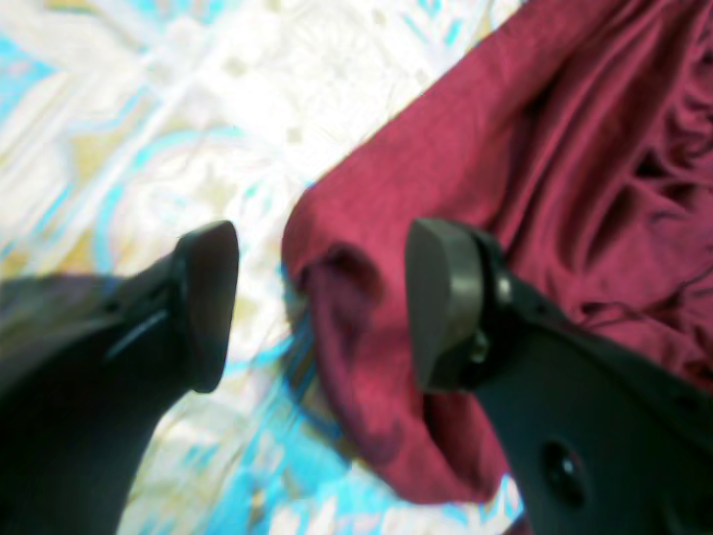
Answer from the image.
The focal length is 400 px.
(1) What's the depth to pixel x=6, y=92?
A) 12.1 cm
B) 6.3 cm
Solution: A) 12.1 cm
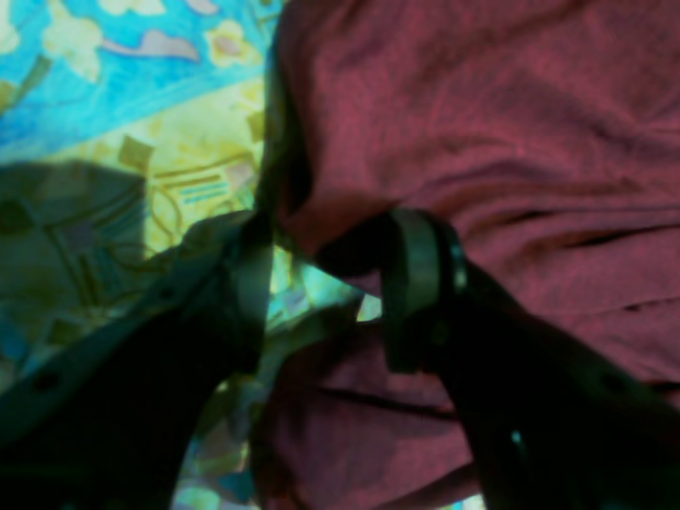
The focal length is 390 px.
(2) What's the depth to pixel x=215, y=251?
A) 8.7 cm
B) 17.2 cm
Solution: A) 8.7 cm
